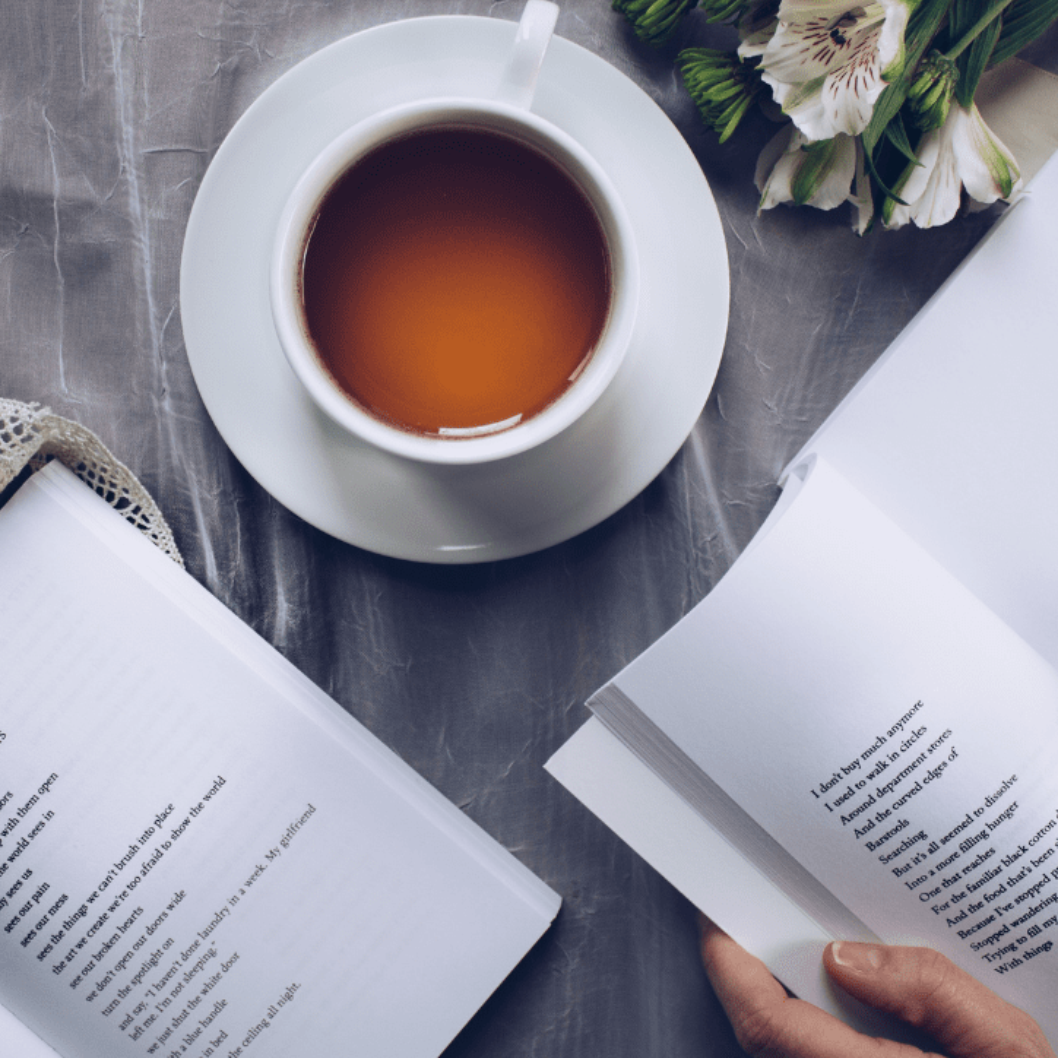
- how far away is the point at column 893, row 769 from the white teacup at column 520, row 132
(in centimetres) Format: JSON
- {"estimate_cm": 20.3}
- Camera distance of the white saucer in centimetres? Format: JSON
- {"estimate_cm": 33.6}
- Along the viewing direction, how far away is the point at column 243, row 610 in centimetres? Format: JSON
- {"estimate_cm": 36.1}
- Say how far the white saucer at column 406, row 485 is from the point at column 243, row 610. (in centimetres) Format: JSON
- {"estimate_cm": 7.0}
- Quick one: depth of the white teacup in centimetres? Format: JSON
- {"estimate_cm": 30.7}
- Say how far the point at column 966, row 659 is from the point at column 1014, row 680. (in centimetres) Format: JSON
- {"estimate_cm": 1.5}
- distance from camera to the point at column 893, row 769 in centimetres? Format: JSON
- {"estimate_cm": 32.3}
- Taking 46 cm as the threshold, is the point at column 1014, row 680 beyond it from the camera? Format: JSON
- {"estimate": false}
